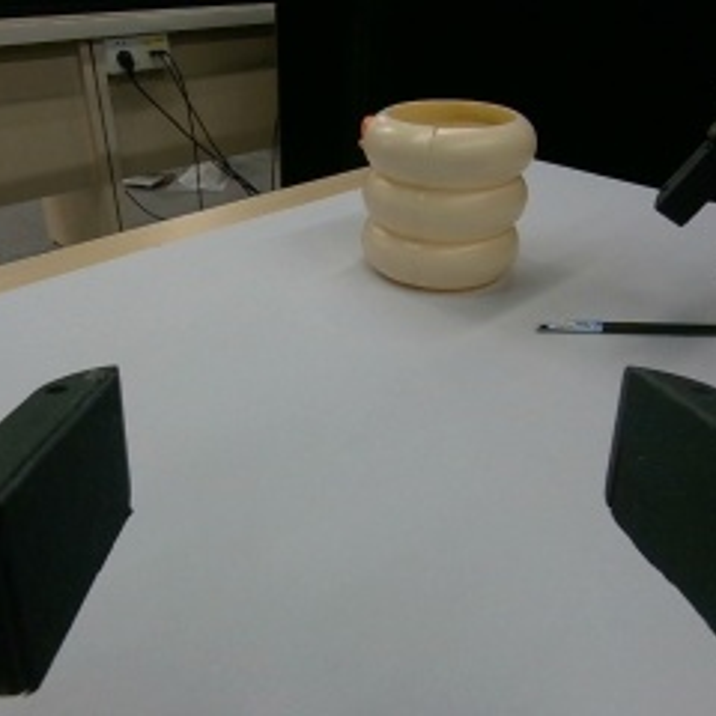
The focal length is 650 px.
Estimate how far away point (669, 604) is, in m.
0.220
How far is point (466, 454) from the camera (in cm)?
28.6
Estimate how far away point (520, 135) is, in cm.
37.6
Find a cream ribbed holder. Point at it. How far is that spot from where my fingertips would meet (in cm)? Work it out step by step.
Where the fingertips would meet: at (371, 401), depth ≈ 11.4 cm
Cream ribbed holder: at (448, 147), depth ≈ 36.3 cm
Forward = object depth − fingertip depth = 36.3 − 11.4 = 24.9 cm
Right of the fingertips ≈ 6.5 cm
Down from the fingertips ≈ -12.6 cm
Distance = √(forward² + right² + down²) = √(24.9² + 6.5² + (-12.6)²) = 28.7 cm
